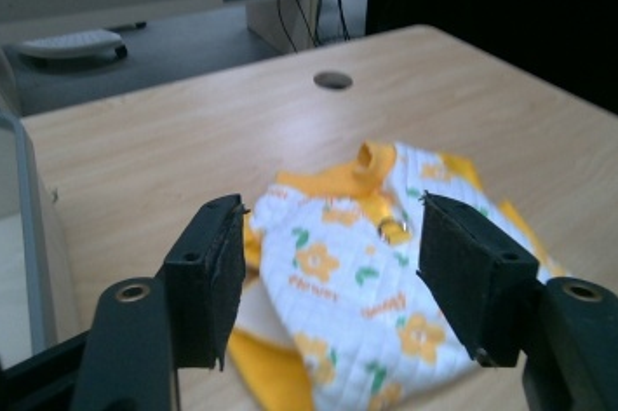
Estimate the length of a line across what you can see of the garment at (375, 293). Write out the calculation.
Real size ~ 18.2 cm
Opposite edges: (274, 184), (453, 377)
Size in pixels = sqrt((453 - 274)**2 + (377 - 184)**2) = 263 px
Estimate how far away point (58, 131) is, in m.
0.376
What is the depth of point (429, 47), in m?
0.547
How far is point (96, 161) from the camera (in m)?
0.347
